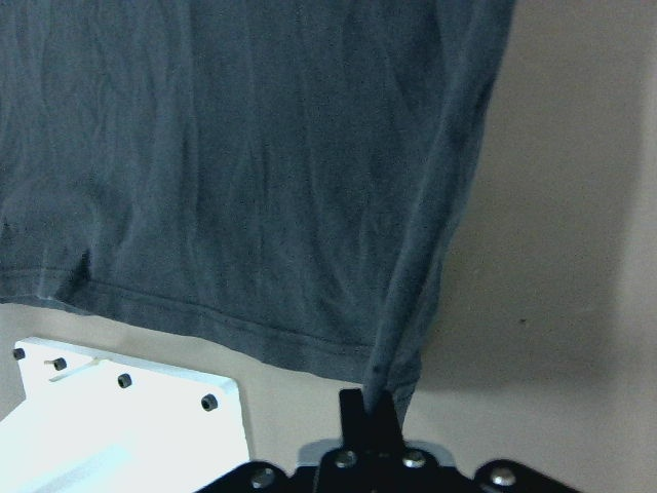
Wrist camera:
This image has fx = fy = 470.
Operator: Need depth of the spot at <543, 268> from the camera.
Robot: 18.7 centimetres
